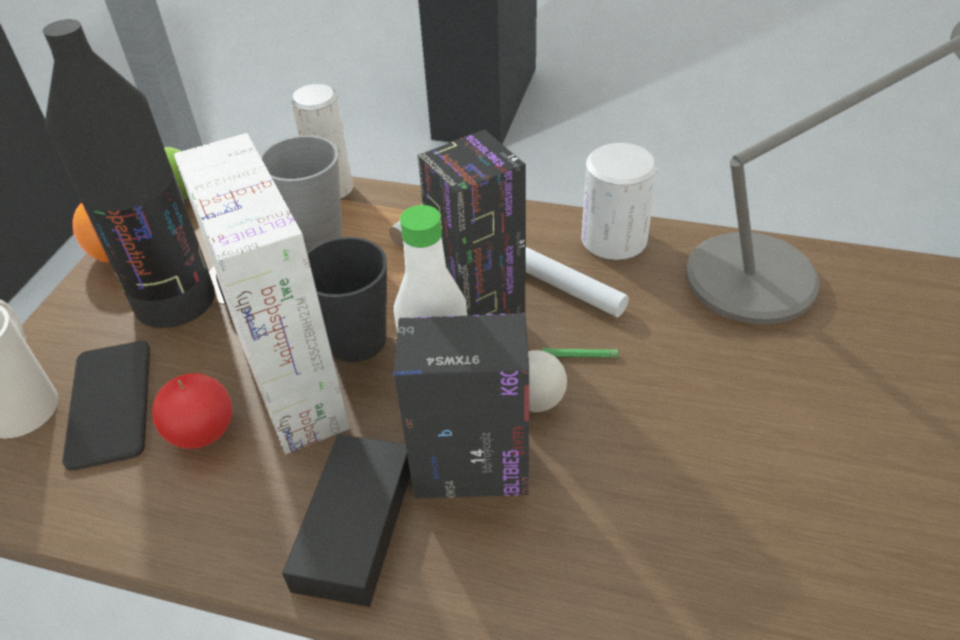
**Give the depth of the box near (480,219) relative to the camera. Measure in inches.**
roughly 28.3 in

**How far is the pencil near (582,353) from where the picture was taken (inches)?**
roughly 32.1 in

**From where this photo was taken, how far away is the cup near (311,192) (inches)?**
roughly 34.3 in

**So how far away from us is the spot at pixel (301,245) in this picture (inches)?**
roughly 24.0 in

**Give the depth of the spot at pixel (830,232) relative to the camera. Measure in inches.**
roughly 87.5 in

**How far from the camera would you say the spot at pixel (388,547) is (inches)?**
roughly 26.8 in

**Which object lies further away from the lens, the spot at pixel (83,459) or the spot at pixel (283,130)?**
the spot at pixel (283,130)

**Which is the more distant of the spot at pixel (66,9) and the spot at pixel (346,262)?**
the spot at pixel (66,9)

